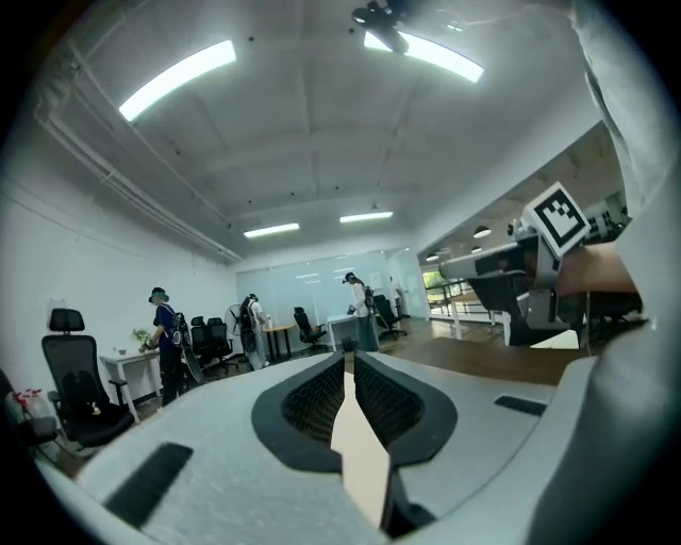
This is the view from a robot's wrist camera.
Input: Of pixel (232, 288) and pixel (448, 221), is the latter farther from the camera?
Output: No
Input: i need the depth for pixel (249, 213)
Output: 3.45 m
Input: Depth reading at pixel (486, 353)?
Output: 0.47 m
